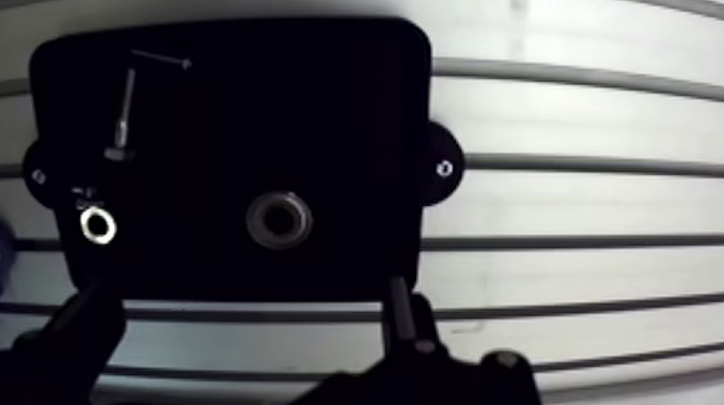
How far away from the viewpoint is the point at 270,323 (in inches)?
12.73

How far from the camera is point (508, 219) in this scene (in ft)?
0.984

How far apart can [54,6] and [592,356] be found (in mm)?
403

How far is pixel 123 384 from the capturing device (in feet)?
1.118

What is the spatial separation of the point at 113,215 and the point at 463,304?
0.697 feet

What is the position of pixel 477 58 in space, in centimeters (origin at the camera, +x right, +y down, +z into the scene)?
(5.8, -7.2, 26.1)

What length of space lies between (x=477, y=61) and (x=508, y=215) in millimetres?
89

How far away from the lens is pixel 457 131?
0.277 m

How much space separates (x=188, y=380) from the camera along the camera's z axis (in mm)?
341

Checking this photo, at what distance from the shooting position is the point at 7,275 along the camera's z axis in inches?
11.65

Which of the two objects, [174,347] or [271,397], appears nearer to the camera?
[174,347]

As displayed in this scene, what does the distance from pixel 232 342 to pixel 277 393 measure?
0.052m

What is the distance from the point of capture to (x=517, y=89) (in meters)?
0.269

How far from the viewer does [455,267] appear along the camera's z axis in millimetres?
312

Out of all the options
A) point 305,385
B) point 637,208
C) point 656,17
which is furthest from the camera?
point 305,385

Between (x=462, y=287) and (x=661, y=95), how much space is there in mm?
165

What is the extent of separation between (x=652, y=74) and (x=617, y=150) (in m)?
0.049

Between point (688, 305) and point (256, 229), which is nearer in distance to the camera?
point (256, 229)

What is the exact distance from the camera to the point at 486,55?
0.260 metres

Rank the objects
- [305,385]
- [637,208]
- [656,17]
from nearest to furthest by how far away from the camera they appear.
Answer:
[656,17] < [637,208] < [305,385]

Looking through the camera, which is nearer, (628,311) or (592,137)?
(592,137)

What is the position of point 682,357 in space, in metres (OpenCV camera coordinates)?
(0.255, 0.119, 0.360)

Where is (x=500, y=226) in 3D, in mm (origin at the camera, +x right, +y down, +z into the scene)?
(79, 13, 301)
